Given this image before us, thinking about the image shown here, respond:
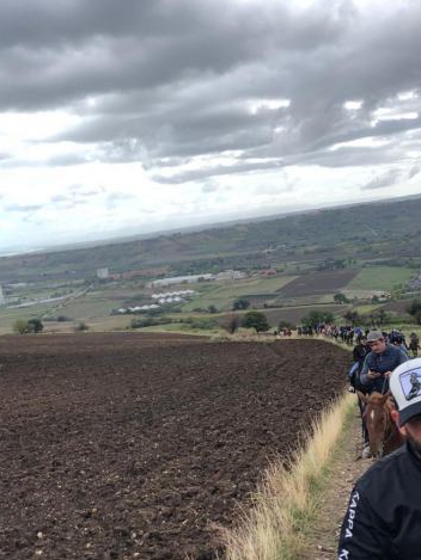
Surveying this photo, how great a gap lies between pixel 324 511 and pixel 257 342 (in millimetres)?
34464

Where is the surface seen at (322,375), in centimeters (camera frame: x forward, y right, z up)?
(2355, 374, -327)

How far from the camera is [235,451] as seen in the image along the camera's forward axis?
38.8 ft

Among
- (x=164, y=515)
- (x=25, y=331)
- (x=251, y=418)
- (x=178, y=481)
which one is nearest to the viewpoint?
(x=164, y=515)

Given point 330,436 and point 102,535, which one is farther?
point 330,436

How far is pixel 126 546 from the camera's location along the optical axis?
732cm

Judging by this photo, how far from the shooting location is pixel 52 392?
2162 cm

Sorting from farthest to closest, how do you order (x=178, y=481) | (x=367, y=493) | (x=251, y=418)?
(x=251, y=418), (x=178, y=481), (x=367, y=493)

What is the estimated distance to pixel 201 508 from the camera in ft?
28.2

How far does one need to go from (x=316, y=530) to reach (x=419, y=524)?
16.0 feet

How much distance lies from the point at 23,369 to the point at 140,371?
17.0 ft

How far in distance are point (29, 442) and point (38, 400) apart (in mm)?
6363

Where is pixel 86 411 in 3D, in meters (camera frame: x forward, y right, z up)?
(17.34, -3.19, -3.41)

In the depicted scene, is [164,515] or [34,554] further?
[164,515]

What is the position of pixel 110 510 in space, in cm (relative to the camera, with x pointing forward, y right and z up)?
(854, -127, -294)

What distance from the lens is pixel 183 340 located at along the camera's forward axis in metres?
45.9

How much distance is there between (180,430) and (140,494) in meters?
5.03

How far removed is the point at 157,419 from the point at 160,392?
4.97 metres

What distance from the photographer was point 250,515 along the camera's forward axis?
25.4 feet

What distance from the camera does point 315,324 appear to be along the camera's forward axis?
52797 millimetres

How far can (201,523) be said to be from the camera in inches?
314

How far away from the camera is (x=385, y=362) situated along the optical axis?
31.5ft

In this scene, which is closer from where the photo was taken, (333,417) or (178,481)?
(178,481)
